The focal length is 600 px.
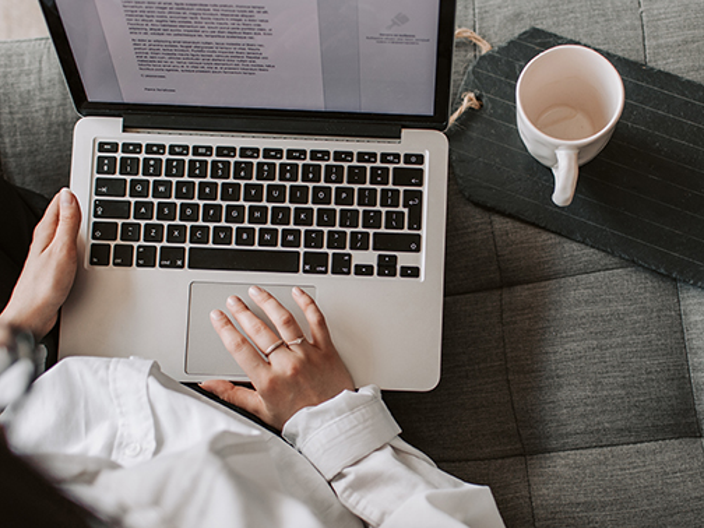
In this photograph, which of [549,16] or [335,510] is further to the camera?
[549,16]

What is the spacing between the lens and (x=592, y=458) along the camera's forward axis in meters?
0.64

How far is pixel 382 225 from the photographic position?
2.10 feet

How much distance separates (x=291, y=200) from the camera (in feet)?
2.15

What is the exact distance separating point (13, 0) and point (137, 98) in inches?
30.7

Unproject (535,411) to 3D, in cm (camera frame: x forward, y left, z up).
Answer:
(66, -21, -17)

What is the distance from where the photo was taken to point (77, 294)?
26.1 inches

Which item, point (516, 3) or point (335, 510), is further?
point (516, 3)

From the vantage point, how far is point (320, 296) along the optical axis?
64 cm

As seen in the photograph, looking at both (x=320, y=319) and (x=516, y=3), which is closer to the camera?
(x=320, y=319)

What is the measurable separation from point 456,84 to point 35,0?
903 millimetres

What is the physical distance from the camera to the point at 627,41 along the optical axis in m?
0.71

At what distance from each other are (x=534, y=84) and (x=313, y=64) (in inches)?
9.4

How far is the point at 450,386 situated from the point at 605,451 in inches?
7.3

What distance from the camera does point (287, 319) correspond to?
63 centimetres

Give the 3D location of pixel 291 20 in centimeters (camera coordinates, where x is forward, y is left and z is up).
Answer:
(56, 5, 22)

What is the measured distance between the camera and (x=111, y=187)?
0.68 metres

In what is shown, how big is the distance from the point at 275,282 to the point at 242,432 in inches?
6.2

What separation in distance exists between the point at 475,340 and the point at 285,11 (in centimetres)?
40

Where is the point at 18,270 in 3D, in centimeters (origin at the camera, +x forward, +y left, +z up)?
(75, 38, -1)

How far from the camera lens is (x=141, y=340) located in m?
0.66
